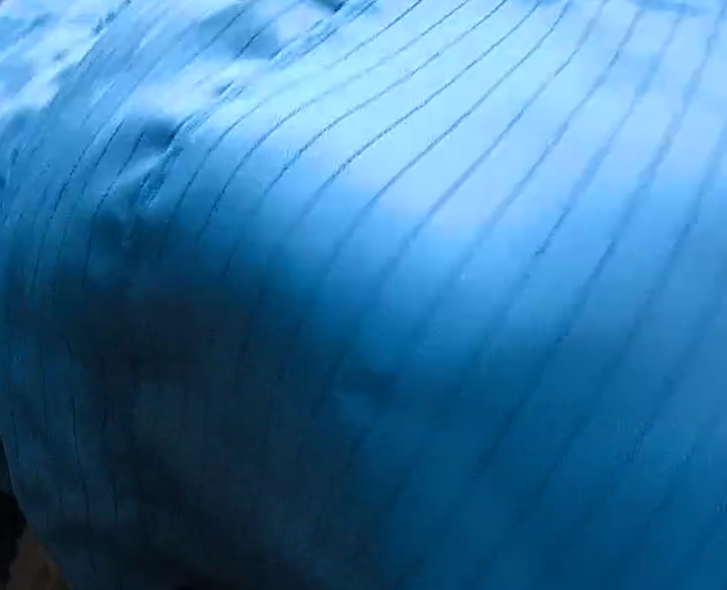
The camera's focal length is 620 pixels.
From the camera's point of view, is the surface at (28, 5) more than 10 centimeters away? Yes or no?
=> Yes
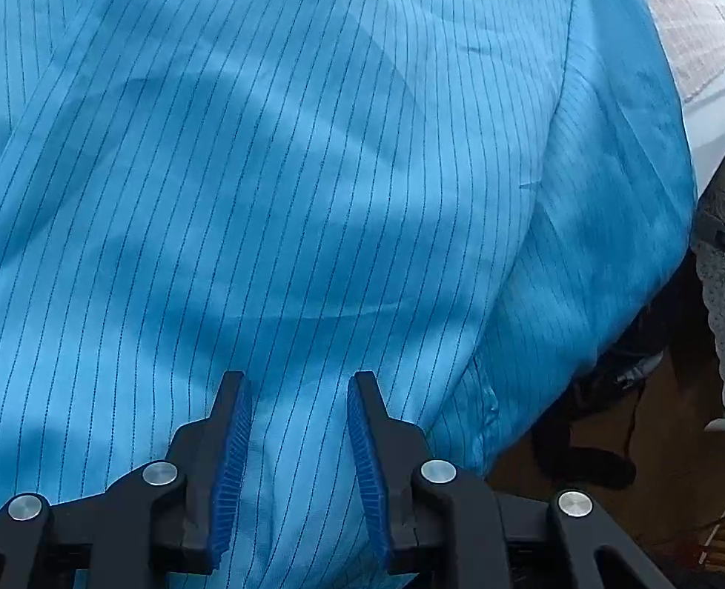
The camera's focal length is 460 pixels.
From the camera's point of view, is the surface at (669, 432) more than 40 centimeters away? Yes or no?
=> Yes
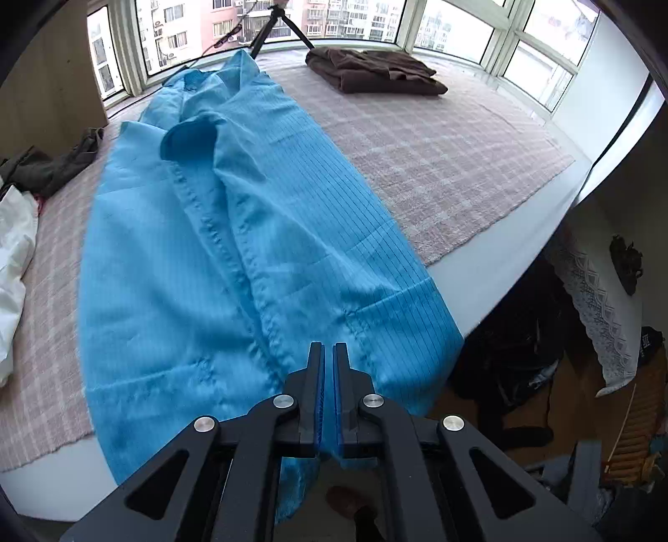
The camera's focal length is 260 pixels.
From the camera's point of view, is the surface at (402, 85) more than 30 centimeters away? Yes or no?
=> Yes
